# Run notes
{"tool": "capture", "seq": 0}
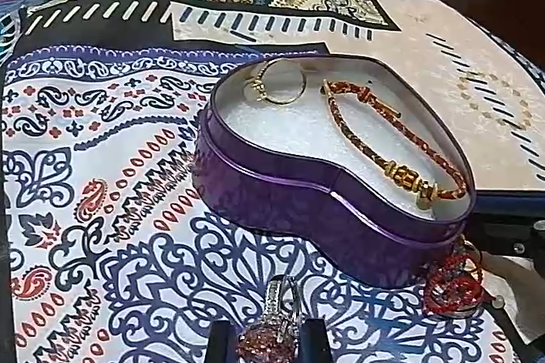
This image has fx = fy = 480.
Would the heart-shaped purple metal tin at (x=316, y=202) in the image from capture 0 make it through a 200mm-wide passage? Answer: Yes
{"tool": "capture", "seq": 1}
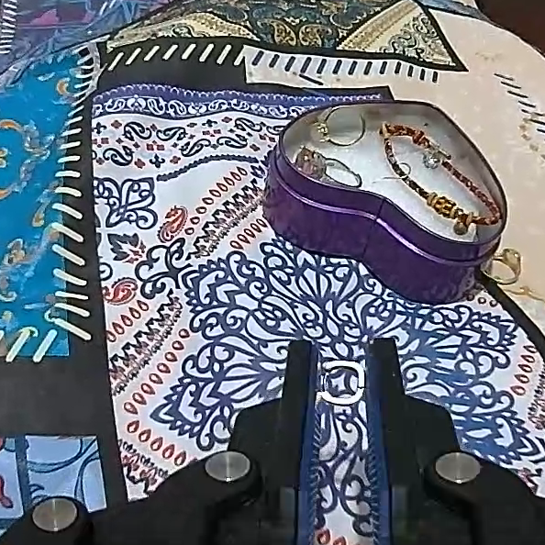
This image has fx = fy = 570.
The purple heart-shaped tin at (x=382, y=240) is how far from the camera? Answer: Looks like 221mm.
